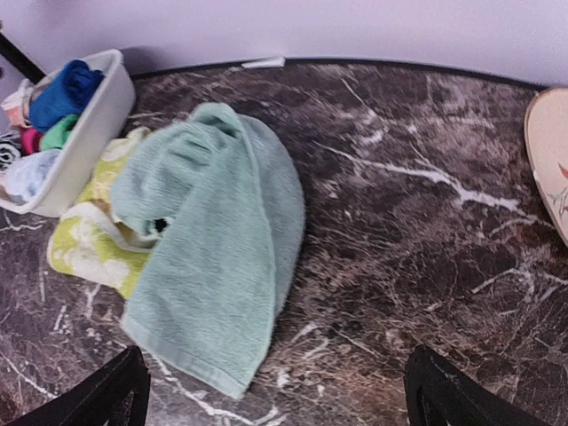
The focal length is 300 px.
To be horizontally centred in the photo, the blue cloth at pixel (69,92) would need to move right.
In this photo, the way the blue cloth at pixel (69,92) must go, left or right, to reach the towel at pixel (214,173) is right.
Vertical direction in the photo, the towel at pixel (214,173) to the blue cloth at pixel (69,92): up.
